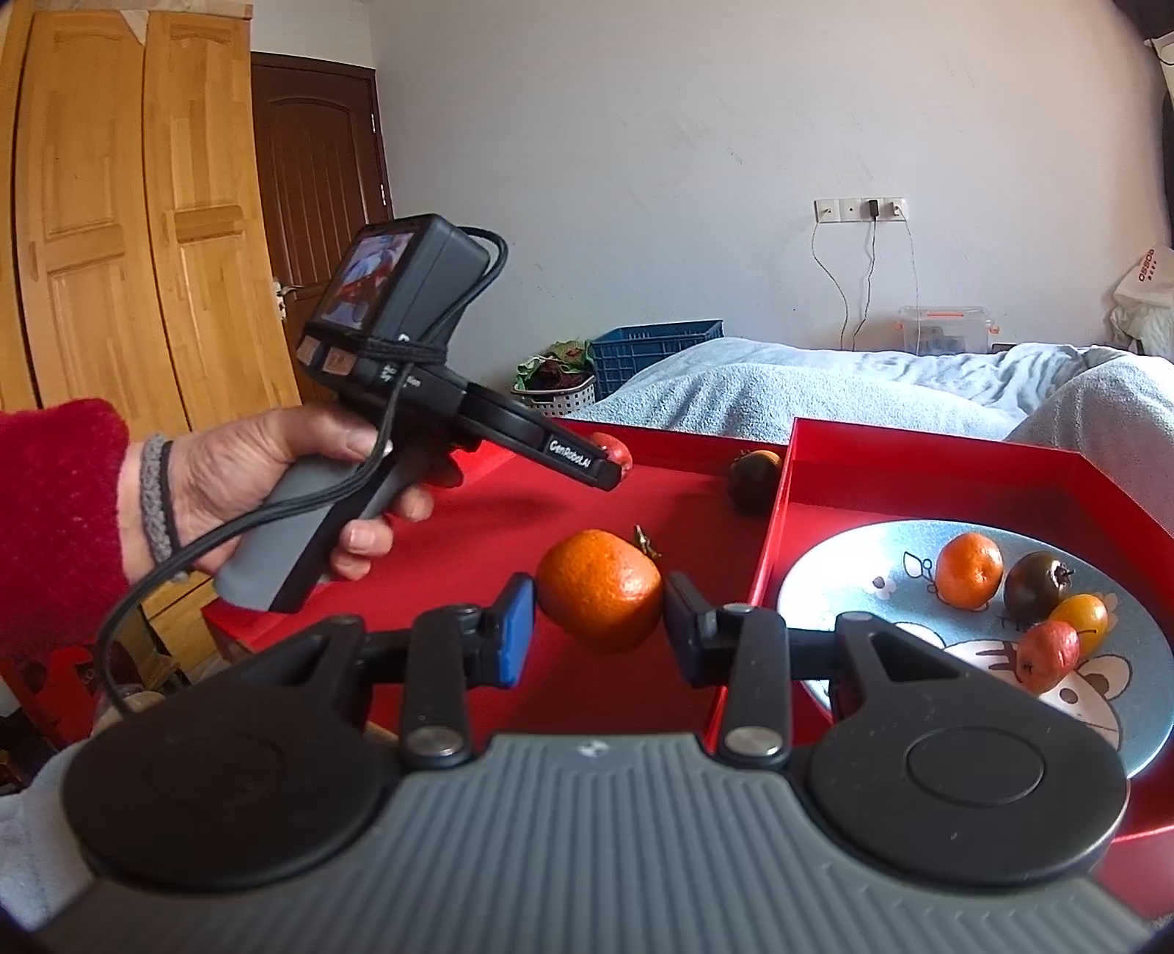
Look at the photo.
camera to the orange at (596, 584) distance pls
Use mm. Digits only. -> 128
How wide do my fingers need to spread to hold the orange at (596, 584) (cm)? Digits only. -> 3.3
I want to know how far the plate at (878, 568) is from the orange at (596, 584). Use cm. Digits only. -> 20.8
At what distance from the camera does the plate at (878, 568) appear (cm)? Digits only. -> 26.5
